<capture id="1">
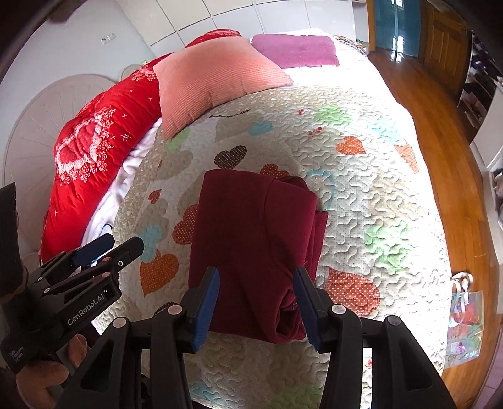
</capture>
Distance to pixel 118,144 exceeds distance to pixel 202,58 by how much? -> 8.9 cm
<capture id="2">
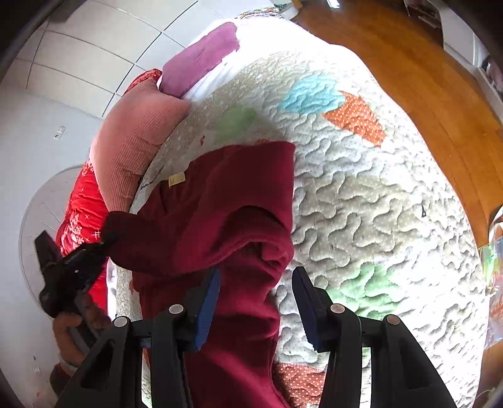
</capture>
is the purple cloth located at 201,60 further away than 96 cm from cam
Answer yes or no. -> no
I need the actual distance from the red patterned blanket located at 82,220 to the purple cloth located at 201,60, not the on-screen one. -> 74.6 cm
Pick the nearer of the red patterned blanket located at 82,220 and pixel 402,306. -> pixel 402,306
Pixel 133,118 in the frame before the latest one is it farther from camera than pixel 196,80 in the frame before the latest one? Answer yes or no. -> yes
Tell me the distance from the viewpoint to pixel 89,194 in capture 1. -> 46.5 cm
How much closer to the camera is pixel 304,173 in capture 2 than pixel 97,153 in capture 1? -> 22.5 cm
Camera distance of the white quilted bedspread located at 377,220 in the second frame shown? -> 16.6 cm
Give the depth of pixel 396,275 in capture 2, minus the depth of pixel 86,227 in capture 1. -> -34.7 cm
